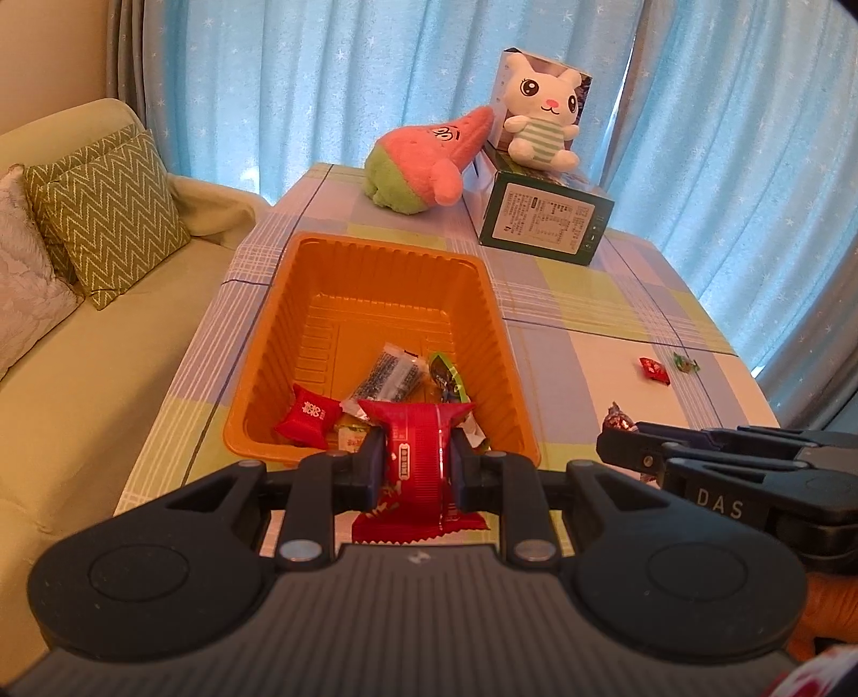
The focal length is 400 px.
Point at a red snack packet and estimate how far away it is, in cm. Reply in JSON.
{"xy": [311, 417], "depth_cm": 29.8}
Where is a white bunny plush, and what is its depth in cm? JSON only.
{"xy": [540, 100], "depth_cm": 49.9}
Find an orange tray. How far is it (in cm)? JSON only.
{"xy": [341, 298], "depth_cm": 45.2}
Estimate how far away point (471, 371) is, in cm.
38.4
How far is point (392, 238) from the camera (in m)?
0.57
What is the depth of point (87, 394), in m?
0.61
